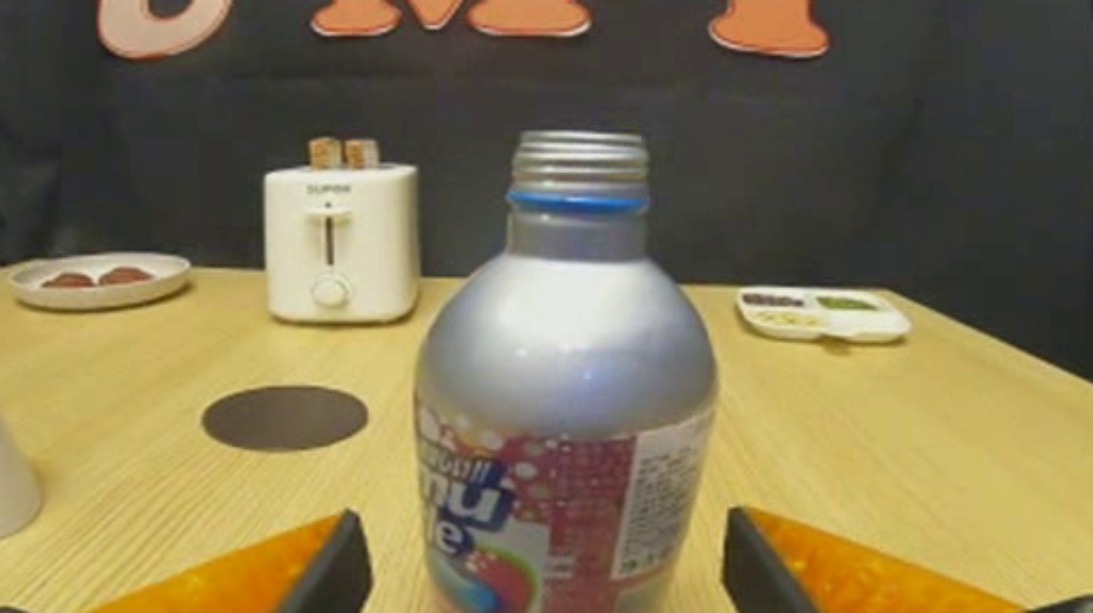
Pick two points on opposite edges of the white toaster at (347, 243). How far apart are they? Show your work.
Real size ≈ 15.0 cm
Endpoints: (265, 243), (418, 243)
Size in pixels = 418 - 265 = 153 px
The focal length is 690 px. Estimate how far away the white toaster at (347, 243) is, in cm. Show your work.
Depth = focal length · real size / size in pixels = 690 · 15.0 / 153 = 67.6 cm
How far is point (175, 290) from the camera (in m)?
0.723
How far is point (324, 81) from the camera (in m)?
0.892
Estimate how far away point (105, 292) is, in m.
0.624
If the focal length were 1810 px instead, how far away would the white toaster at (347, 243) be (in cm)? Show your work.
Depth = focal length · real size / size in pixels = 1810 · 15.0 / 153 = 177.5 cm
